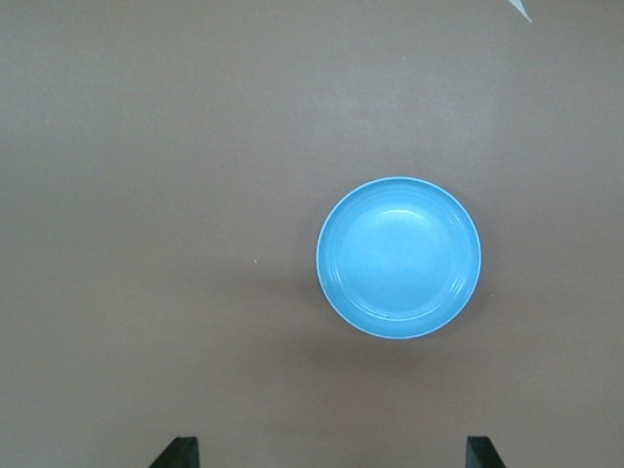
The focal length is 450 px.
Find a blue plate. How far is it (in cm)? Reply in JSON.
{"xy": [399, 244], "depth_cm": 55.7}
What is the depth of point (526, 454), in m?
0.611
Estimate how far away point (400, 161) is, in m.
0.545
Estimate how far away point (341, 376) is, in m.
0.601
